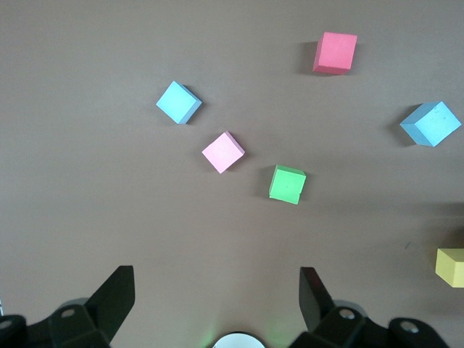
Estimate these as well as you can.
Please compute the straight-line distance between the pink block seen at [225, 150] and the green block seen at [286, 188]. Give it in centimeters. Answer in JSON.
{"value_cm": 14.6}
How broad is the pink block seen at [225, 150], in centimeters? Answer in JSON.
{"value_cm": 6.5}
